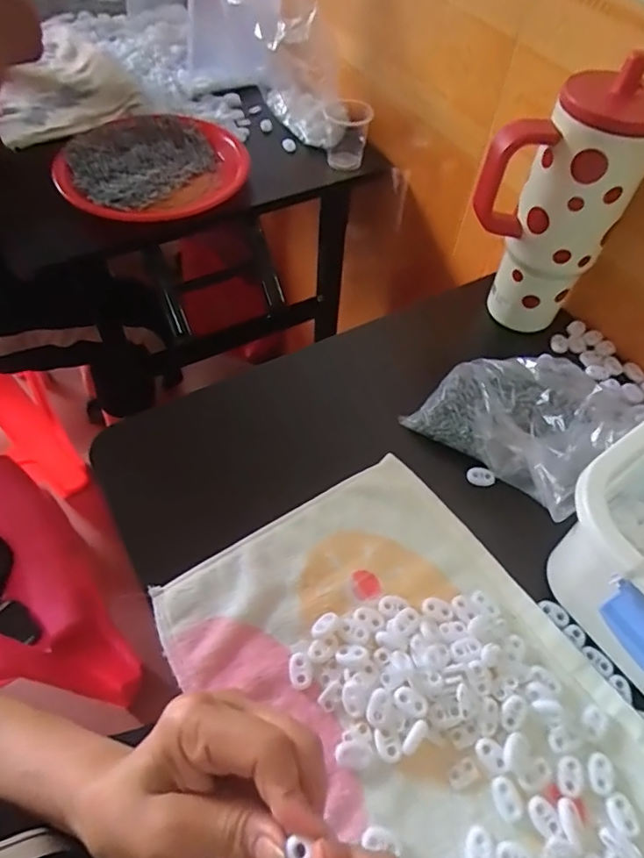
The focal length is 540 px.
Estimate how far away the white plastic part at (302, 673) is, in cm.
35.4
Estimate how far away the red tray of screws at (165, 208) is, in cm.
68.2
